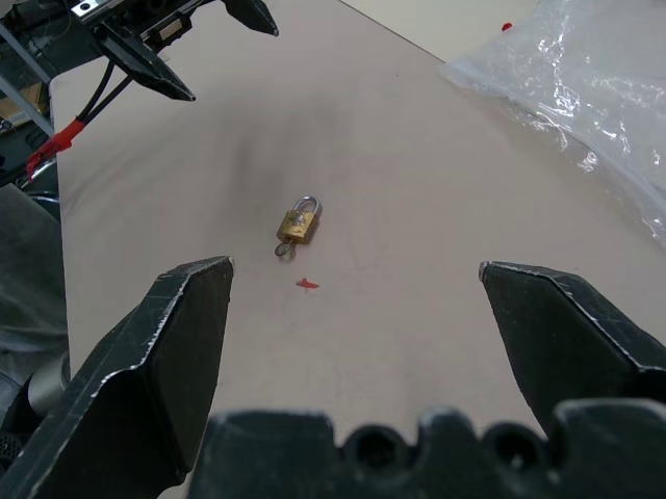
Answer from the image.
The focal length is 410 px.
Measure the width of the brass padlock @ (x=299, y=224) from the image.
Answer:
~2.3 centimeters.
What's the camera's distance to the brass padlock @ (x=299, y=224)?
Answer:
~28.9 centimeters.
